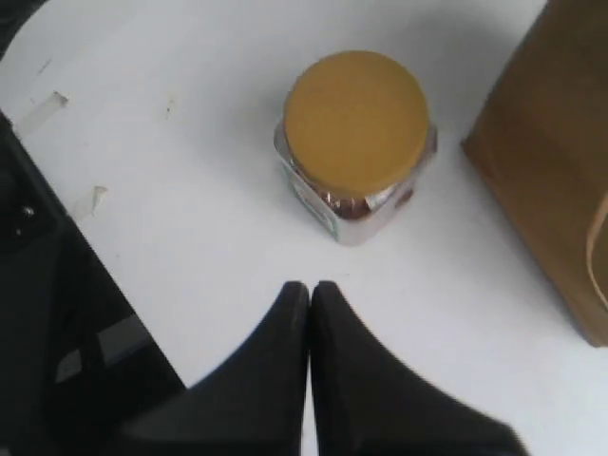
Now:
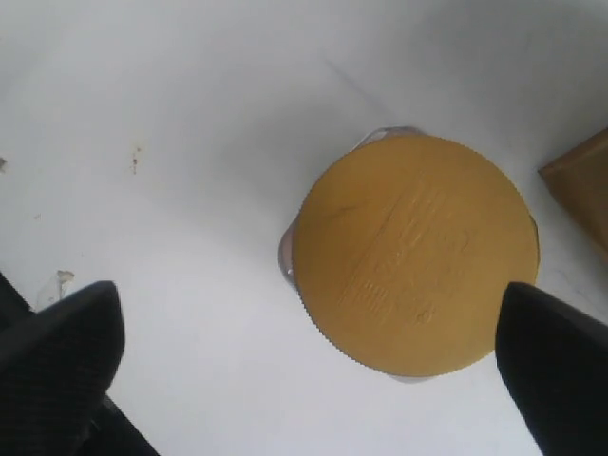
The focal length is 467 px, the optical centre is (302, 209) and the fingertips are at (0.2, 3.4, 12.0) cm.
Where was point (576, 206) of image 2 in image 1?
[482, 161]
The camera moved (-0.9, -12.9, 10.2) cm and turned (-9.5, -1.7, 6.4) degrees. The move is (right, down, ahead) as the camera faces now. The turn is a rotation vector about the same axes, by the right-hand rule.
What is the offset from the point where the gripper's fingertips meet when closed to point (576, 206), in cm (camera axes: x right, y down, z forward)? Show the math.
Same point in image 1: (482, 161)
Lens distortion: small
Without the rotation = (482, 161) rotated by (9.5, 1.7, -6.4) degrees = (494, 58)
Parallax in y = 58 - 206 = -148 px
Pixels from centre = 58 - 209 = -151 px
Depth = (focal length * move down - pixels from centre * move ahead) / parallax = (467 * (-12.9) - (-151) * 10.2) / (-148) = (-6024.3 - (-1540.2)) / (-148) = -4484.1 / (-148) = 30.3 cm
Right of the camera ≈ 17.5 cm
Down from the camera ≈ -0.2 cm
From the fingertips = (right, down, depth) - fingertips = (17.5, -0.2, 30.3) - (0.2, 3.4, 12.0) = (17.3, -3.6, 18.3) cm
Would the fingertips close on that exact spot? no
